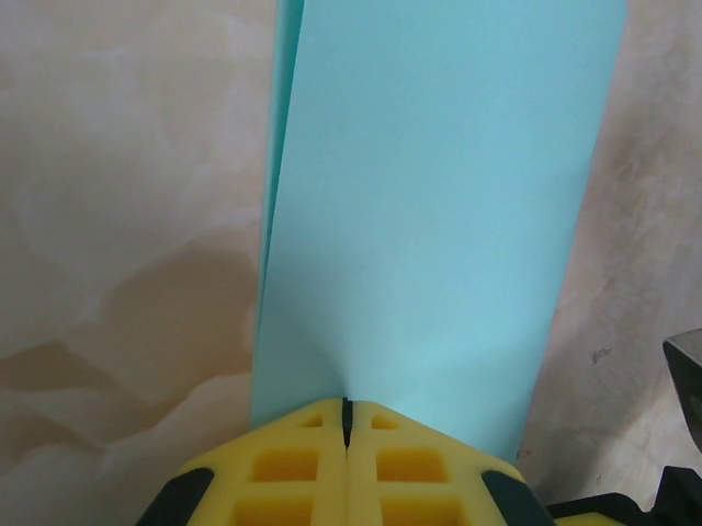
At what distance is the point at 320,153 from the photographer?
7.9 cm

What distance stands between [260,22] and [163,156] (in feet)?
0.086

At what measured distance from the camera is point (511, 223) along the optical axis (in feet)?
0.377

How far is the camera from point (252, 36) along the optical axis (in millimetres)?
68

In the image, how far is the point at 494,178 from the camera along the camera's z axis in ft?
0.351

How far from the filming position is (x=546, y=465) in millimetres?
161

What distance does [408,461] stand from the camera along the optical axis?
71 millimetres

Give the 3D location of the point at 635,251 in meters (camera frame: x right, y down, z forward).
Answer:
(0.113, -0.006, 0.165)

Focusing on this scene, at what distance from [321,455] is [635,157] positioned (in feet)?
0.487

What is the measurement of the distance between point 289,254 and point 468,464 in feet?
0.150

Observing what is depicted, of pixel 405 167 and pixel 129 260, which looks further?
pixel 405 167

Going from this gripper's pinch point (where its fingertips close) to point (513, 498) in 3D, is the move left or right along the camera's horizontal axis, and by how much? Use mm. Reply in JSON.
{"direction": "right", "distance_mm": 22}

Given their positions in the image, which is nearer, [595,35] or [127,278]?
[127,278]

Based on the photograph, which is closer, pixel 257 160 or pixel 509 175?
pixel 257 160

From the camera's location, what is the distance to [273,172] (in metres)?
0.075

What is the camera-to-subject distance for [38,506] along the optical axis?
6.5 cm

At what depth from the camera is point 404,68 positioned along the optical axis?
0.085 meters

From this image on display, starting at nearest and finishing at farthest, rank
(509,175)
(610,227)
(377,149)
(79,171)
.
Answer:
(79,171) < (377,149) < (509,175) < (610,227)

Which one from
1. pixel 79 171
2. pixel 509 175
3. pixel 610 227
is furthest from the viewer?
pixel 610 227

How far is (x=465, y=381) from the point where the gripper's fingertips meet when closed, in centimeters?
4.1

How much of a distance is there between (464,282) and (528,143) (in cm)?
4.0

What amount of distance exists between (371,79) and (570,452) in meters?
0.165

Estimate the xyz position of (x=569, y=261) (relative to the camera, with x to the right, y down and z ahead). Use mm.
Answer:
(72, -2, 137)

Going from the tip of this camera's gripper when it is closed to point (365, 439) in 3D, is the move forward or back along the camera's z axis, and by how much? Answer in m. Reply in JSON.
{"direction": "back", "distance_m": 0.021}

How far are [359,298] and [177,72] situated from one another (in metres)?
0.053

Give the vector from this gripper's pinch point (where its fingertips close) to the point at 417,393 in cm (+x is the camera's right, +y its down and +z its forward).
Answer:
(1.8, -0.2, 1.4)

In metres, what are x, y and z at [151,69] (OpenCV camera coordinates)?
(-0.027, -0.028, 0.061)
